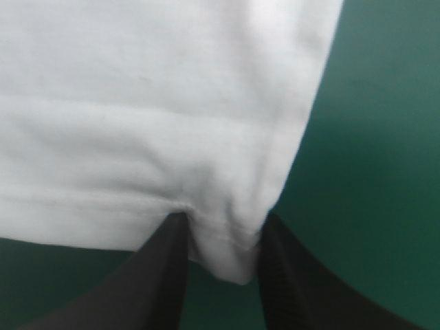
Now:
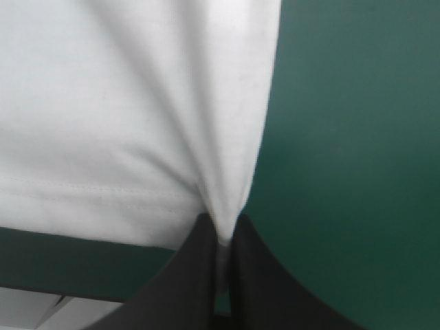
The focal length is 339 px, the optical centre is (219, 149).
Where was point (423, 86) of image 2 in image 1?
out of view
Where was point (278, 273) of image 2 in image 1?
on the gripper
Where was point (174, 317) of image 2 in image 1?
on the gripper
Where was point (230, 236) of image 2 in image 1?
on the gripper
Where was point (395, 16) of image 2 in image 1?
out of view
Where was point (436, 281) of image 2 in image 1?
out of view
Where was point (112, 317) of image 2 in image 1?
on the gripper
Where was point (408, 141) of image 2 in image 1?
out of view
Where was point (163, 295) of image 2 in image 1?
on the gripper
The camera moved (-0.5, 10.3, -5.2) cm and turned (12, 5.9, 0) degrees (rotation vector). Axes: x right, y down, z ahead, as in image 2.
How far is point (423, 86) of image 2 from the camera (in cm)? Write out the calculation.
Match in image 1: out of view, so can't triangulate
Depth by eye ≈ 17.7 cm
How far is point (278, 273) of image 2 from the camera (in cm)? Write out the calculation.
Match in image 1: it moves with the camera, so can't triangulate
Depth by eye ≈ 8.2 cm
